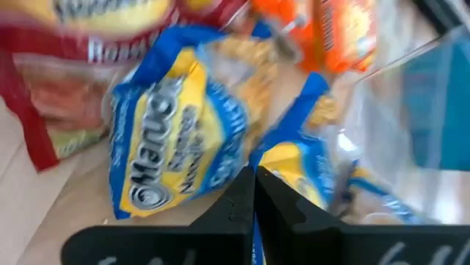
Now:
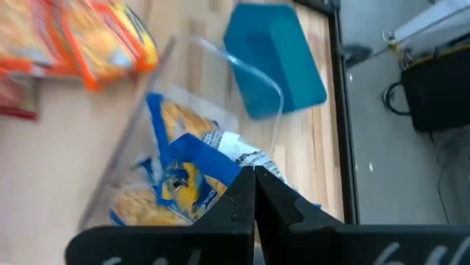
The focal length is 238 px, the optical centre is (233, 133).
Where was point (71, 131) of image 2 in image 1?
[272, 109]
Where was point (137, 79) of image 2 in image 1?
[334, 75]
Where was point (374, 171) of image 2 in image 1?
hidden
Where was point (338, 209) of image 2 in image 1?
out of view
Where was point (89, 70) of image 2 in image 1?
[343, 44]
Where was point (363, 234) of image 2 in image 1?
on the gripper
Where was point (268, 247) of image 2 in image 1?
on the gripper
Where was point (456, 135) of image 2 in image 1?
out of view
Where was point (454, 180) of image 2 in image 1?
out of view
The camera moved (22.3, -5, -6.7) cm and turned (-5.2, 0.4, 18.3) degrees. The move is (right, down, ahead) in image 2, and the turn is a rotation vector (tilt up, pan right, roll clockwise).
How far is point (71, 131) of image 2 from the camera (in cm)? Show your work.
Match in image 1: (272, 109)
Lens distortion: small
Corrected for the turn = (272, 109) rotated by (5.2, -0.4, -18.3) degrees = (258, 76)
Parallax in x = 258 - 71 = 187 px
Pixels from centre = 258 - 233 = 25 px
Depth = (focal length * move right - pixels from centre * move ahead) / parallax = (238 * 22.3 - 25 * (-6.7)) / 187 = (5307.4 - (-167.5)) / 187 = 5474.9 / 187 = 29.3 cm
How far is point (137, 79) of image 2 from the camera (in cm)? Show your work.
Match in image 1: (334, 75)
Lens distortion: small
Corrected for the turn = (334, 75) rotated by (5.2, -0.4, -18.3) degrees = (308, 22)
Parallax in x = 308 - 137 = 171 px
Pixels from centre = 308 - 233 = 75 px
Depth = (focal length * move right - pixels from centre * move ahead) / parallax = (238 * 22.3 - 75 * (-6.7)) / 171 = (5307.4 - (-502.5)) / 171 = 5809.9 / 171 = 34.0 cm
